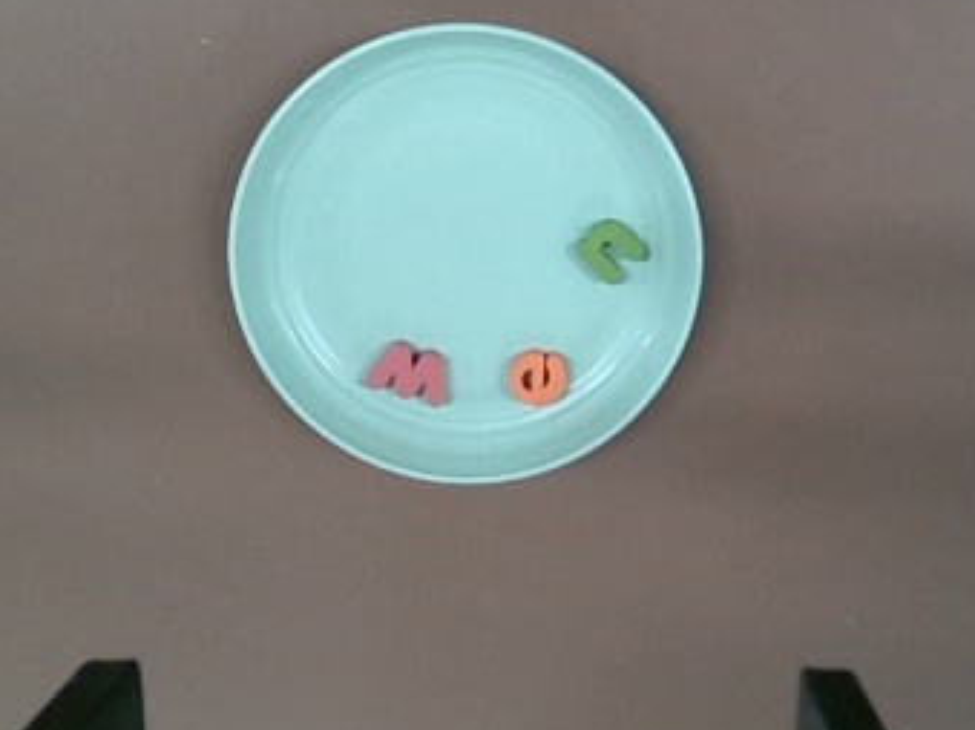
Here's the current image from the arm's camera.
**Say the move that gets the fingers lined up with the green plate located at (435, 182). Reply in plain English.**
36 mm left and 68 mm up in the gripper frame.

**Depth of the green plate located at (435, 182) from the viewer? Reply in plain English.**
Maybe 477 mm.

